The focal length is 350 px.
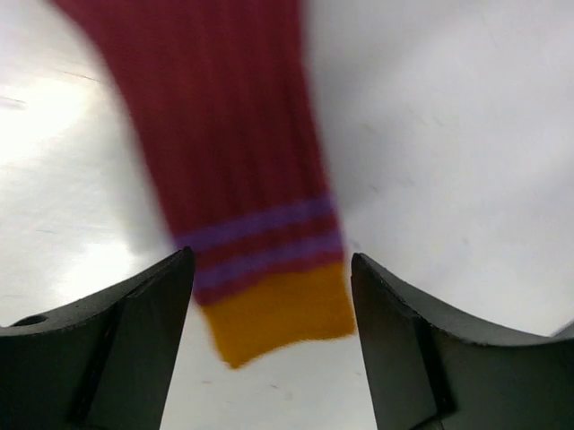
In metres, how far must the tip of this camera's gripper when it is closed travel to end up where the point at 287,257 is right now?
0.024

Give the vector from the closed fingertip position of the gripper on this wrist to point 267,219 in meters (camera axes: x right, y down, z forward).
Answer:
(-0.002, -0.016, 0.014)

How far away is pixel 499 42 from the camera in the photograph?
6.68 inches

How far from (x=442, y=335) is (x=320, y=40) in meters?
0.128

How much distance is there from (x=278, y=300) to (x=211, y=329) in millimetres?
37

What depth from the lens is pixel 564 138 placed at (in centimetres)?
20.3

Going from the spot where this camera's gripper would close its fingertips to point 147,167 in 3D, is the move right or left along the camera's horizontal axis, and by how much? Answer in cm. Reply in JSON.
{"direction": "left", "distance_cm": 5.2}

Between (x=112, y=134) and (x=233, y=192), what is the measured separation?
5.4 cm

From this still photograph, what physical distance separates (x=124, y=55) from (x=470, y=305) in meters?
0.245

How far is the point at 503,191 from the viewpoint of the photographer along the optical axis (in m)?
0.206

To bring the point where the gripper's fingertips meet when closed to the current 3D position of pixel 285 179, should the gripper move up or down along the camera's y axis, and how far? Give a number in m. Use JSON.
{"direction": "up", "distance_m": 0.035}

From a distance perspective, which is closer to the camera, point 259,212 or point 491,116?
point 259,212

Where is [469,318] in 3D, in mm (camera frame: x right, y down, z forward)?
(43, 23, 81)

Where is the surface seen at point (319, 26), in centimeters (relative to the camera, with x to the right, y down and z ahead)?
(1.4, -8.0, 14.6)

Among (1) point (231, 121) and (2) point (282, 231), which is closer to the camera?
(1) point (231, 121)

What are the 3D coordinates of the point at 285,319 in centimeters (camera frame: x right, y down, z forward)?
(0.0, 5.4, 18.5)

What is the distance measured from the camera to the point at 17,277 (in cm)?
15.1

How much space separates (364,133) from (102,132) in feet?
0.378

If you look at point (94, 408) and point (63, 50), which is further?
point (63, 50)

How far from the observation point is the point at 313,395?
22.8cm

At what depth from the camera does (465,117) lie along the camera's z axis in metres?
0.180

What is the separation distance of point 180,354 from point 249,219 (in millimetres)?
87

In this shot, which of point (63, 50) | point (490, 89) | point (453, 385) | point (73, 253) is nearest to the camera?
point (453, 385)

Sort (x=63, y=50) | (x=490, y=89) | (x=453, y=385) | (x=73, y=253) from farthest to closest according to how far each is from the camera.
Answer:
(x=490, y=89) → (x=73, y=253) → (x=63, y=50) → (x=453, y=385)

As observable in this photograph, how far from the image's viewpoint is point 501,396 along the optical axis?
5.1 cm

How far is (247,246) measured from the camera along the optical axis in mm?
166

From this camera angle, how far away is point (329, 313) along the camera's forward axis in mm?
189
